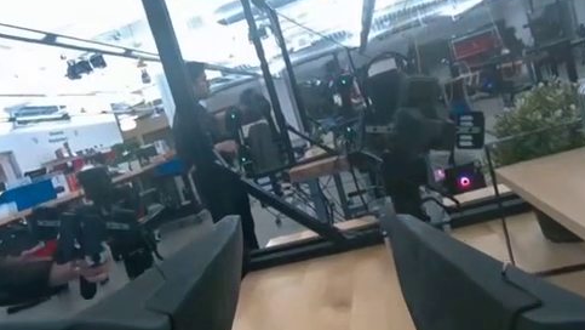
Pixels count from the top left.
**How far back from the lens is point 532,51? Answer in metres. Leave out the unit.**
4.014

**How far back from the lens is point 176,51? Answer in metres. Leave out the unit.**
0.767

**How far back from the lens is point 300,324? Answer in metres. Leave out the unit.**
0.551

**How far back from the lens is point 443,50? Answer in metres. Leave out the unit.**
4.197

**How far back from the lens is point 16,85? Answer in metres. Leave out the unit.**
4.228

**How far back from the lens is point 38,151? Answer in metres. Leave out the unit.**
4.124

